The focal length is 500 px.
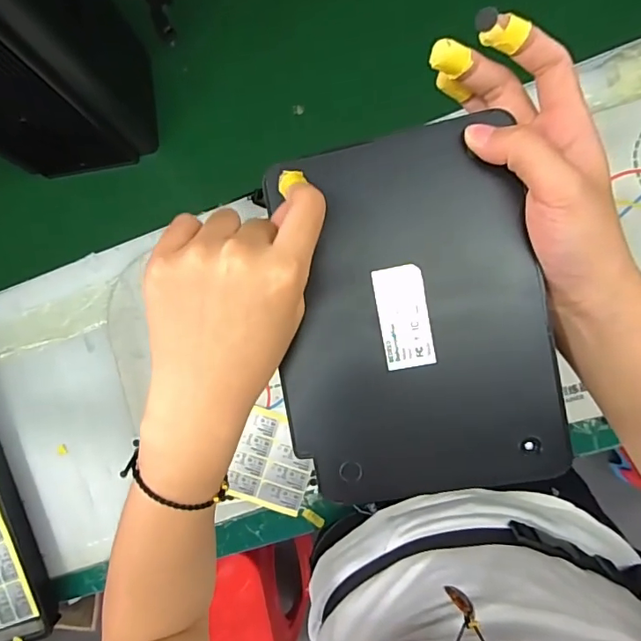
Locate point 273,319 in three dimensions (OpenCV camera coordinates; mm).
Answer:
(-22, 1, 223)

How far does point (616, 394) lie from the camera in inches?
11.92

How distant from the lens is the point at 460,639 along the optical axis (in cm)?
26.4

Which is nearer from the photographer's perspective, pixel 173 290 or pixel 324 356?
pixel 173 290

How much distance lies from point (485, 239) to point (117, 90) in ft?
1.559

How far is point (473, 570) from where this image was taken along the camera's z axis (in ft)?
1.186

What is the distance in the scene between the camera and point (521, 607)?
32.1 cm

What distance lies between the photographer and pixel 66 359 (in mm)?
634

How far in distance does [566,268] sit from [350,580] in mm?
328

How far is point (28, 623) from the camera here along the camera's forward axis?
605 millimetres

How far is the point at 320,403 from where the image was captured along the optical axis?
27.7cm

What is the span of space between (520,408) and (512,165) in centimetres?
12.2

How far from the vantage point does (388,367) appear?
0.906 ft

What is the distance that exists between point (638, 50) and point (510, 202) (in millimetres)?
500

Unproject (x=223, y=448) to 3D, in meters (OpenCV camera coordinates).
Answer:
(-0.051, 0.067, 0.247)

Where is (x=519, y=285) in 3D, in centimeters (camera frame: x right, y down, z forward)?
(10.0, -1.6, 27.4)

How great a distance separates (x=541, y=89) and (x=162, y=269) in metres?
0.216

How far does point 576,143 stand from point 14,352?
0.651 metres

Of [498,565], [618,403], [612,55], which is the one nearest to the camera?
[618,403]

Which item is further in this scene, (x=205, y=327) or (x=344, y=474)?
(x=344, y=474)

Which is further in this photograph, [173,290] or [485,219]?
[485,219]

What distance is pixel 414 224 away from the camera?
10.90 inches

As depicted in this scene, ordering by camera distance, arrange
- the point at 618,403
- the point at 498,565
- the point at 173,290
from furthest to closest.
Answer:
the point at 498,565, the point at 618,403, the point at 173,290
